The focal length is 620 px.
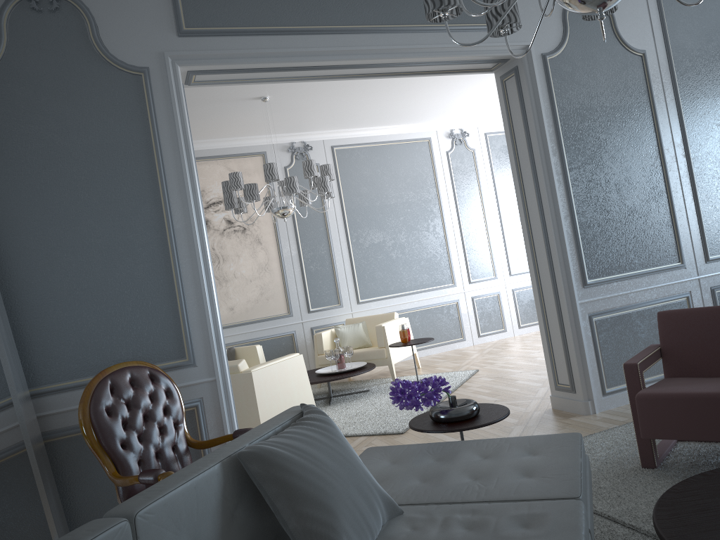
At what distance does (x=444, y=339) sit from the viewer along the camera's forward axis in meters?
7.43

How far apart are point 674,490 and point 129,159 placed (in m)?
2.56

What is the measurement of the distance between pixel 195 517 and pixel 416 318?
618 cm

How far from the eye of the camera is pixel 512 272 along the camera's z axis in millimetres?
7838

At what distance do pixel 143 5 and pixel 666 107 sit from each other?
3.26 metres

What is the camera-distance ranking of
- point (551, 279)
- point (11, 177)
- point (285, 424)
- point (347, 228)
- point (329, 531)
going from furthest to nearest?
point (347, 228)
point (551, 279)
point (11, 177)
point (285, 424)
point (329, 531)

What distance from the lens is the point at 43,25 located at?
2.84 m

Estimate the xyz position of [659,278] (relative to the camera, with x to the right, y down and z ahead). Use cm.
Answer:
(189, 12, 394)

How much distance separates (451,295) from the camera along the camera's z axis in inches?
296

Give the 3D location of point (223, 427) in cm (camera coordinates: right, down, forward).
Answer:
(-65, 80, 296)

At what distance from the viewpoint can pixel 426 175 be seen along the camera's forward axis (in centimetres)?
755

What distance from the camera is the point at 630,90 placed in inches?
157

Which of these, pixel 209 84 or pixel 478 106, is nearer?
pixel 209 84

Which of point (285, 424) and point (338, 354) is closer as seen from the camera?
point (285, 424)

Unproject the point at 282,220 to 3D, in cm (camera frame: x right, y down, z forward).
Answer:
(-86, -43, 689)

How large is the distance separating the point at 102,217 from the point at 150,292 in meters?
0.41

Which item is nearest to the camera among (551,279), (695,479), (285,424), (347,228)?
(285,424)

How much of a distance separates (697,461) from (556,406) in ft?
4.26

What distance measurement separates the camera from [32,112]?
9.18ft

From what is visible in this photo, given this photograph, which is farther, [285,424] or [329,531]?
[285,424]

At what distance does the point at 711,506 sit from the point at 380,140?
608 cm

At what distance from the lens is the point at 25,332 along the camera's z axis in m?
2.71

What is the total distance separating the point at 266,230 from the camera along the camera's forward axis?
6819 millimetres
